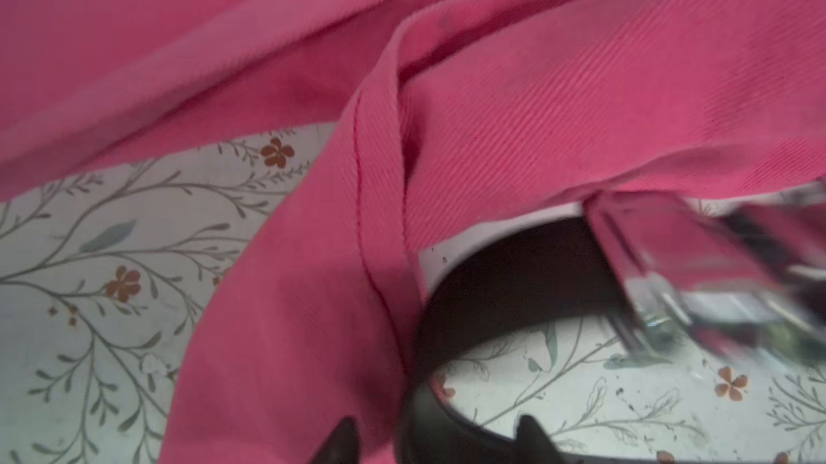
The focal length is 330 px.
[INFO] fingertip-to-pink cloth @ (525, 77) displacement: 0.9in right, 3.3in up and 1.4in forward
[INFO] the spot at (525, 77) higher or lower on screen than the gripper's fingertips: higher
